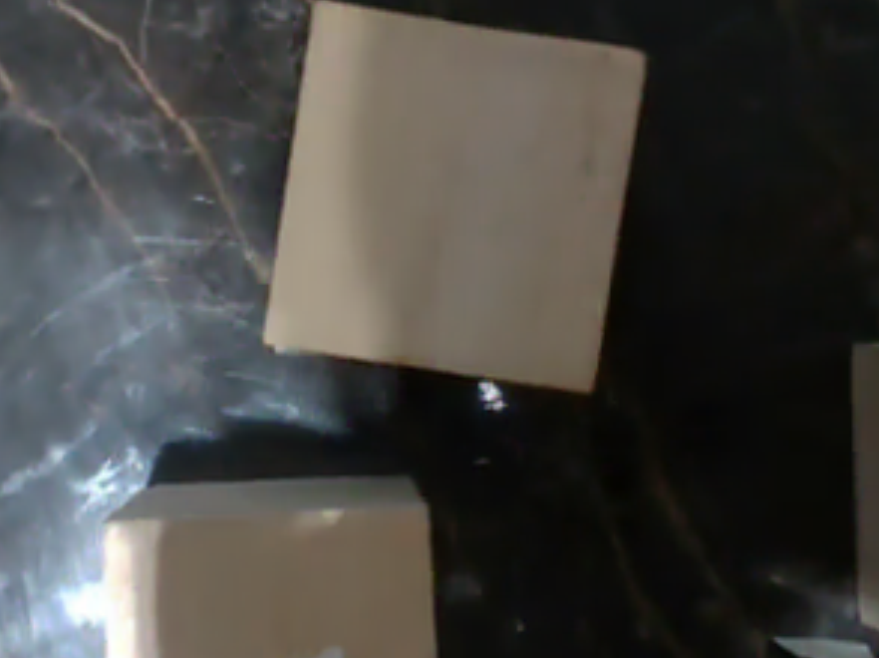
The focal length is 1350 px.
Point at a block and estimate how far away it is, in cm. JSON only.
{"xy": [467, 124], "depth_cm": 23.4}
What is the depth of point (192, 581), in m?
0.23
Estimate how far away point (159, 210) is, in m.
0.29
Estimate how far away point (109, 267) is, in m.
0.29
